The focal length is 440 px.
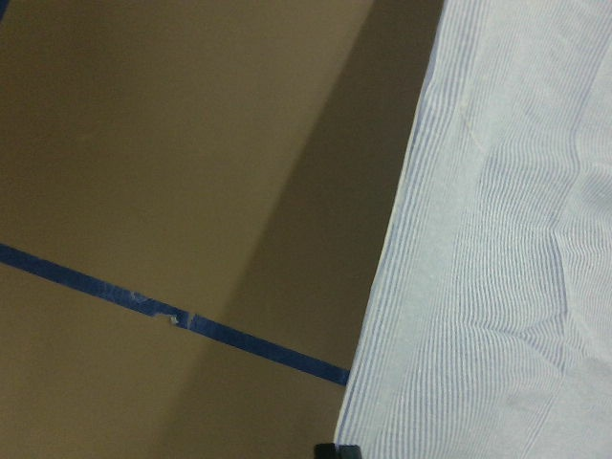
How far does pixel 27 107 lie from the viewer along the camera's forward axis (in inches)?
9.28

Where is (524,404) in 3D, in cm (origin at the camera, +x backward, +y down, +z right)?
(-26.8, 10.4, 13.1)

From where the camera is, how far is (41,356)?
0.786 feet

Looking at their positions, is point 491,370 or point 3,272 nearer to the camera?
point 3,272

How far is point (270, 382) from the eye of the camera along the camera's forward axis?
0.26m

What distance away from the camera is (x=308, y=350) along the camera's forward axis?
0.26m

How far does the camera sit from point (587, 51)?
10.68 inches

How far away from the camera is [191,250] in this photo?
10.03 inches

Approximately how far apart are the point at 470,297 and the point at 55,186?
0.24 metres

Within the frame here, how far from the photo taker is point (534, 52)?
267 millimetres

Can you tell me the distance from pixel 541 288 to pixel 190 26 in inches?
10.12

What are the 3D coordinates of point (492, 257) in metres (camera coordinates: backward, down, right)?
(-0.269, 0.015, 0.113)

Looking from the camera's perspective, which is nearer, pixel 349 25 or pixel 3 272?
pixel 3 272

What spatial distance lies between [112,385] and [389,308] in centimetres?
15.8

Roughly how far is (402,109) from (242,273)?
134 millimetres

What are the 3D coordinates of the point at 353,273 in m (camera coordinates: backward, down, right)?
(-0.264, 0.024, 0.028)

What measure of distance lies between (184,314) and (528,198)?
8.55 inches

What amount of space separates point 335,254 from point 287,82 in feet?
0.34

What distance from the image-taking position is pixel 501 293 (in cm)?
26.5

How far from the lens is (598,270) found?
282 millimetres
